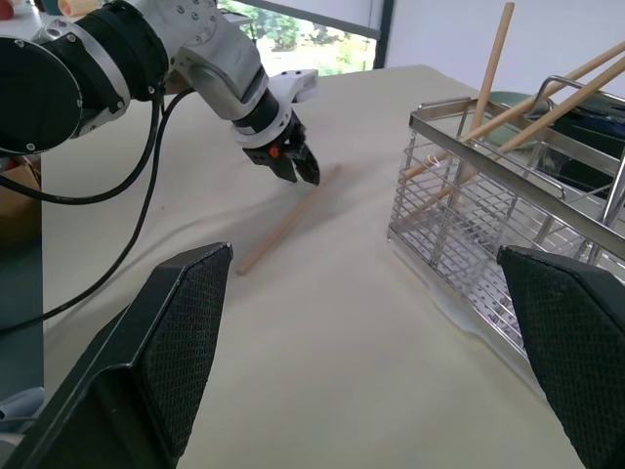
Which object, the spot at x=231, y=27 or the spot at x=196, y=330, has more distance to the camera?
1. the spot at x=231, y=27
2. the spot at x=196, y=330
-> 1.
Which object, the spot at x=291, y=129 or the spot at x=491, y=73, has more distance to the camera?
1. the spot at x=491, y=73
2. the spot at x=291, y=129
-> 2.
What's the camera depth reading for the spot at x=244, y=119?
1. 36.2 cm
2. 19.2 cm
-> 1.
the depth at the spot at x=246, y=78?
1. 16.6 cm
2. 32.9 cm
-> 2.
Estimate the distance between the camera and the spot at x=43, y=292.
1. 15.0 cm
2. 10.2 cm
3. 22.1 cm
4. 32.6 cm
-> 4.
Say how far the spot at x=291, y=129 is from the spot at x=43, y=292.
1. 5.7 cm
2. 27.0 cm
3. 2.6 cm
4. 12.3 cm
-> 2.
